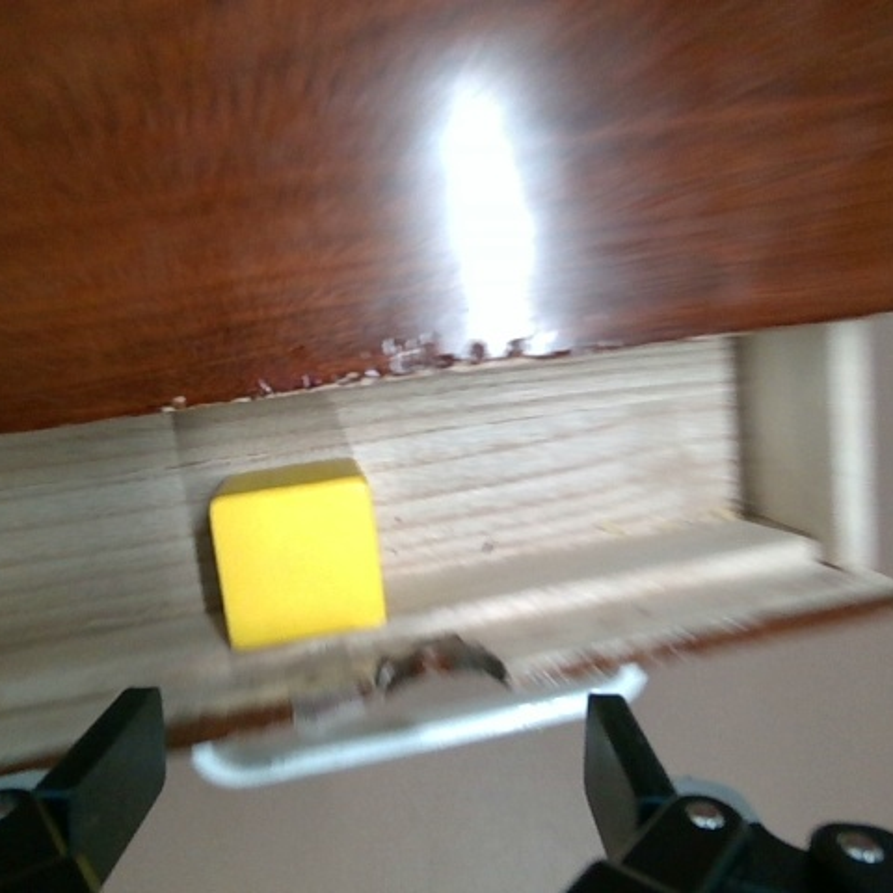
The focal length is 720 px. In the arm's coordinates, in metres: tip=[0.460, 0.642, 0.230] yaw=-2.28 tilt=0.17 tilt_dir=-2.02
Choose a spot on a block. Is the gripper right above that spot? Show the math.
Block: pixel (296, 555)
Where the gripper would land: (355, 611)
Offset right in the image ≈ -0.018 m
Offset up in the image ≈ 0.020 m
Image right, in the arm's axes = (cos(yaw), sin(yaw)) = (cos(-2.28), sin(-2.28)) = (-0.651, -0.759)
Image up, in the arm's axes = (-sin(yaw), cos(yaw)) = (0.759, -0.651)
Move = offset right * image right + offset up * image up = -0.018 * (-0.651, -0.759) + 0.020 * (0.759, -0.651) = (0.027, 0.001) m
Goal = tip + move = (0.460, 0.642) + (0.027, 0.001) = (0.487, 0.643) m
Distance to move = sqrt(0.027^2 + 0.001^2) = 0.027 m
Lined up (within 0.02 m)? 0.027 >= 0.02, so no
